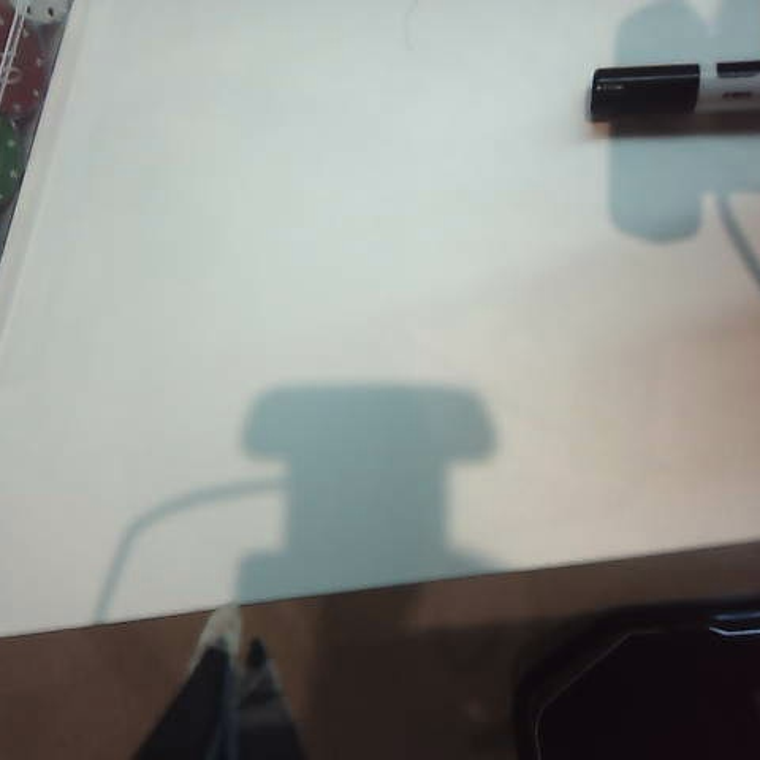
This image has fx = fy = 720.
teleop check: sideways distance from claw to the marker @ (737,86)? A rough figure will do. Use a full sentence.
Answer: The left/right displacement of the marker @ (737,86) relative to the tool tip is 0.14 m right.
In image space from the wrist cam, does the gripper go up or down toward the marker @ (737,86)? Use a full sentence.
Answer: The gripper, to aim squarely at the marker @ (737,86), must move in the image up.
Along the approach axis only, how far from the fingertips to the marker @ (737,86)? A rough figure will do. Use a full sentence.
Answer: Ignoring sideways offset, the marker @ (737,86) is ahead of the fingertips along the gripper's pointing direction by 0.17 m.
